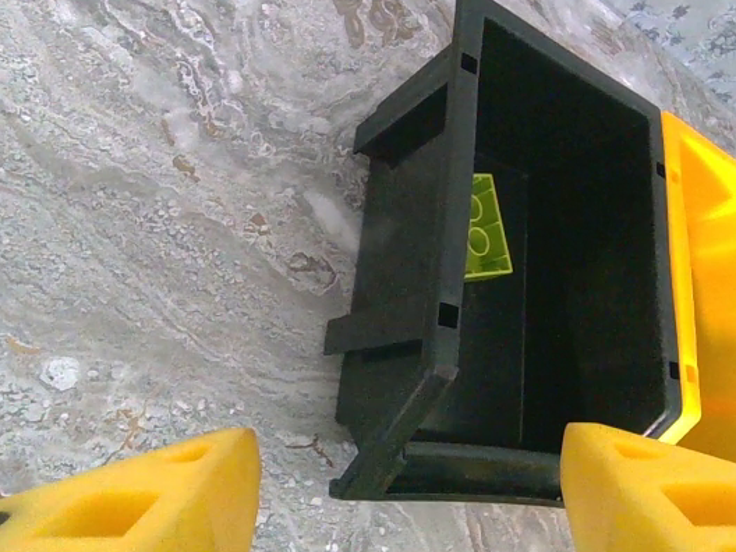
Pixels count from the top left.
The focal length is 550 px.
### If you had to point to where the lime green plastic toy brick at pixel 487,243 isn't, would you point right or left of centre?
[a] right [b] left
[b]

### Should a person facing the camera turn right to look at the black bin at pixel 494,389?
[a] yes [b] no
[b]

